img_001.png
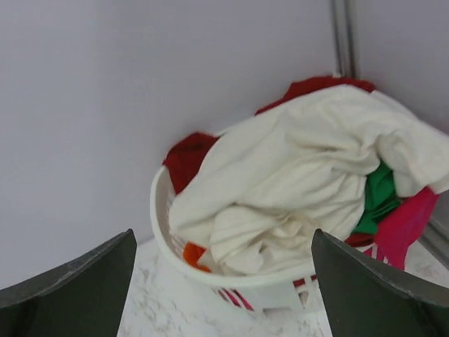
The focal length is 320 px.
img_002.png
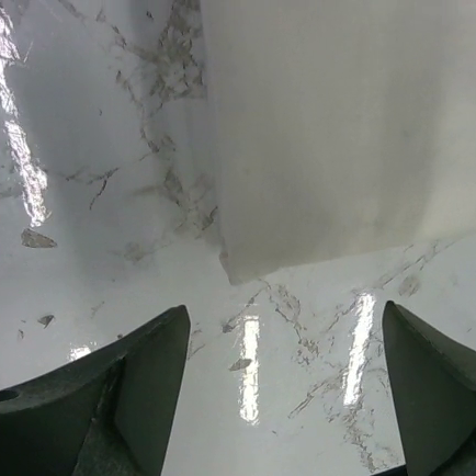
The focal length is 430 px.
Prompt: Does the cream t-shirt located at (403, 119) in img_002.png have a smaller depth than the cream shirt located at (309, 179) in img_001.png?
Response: Yes.

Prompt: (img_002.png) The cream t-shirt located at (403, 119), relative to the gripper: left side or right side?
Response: Right.

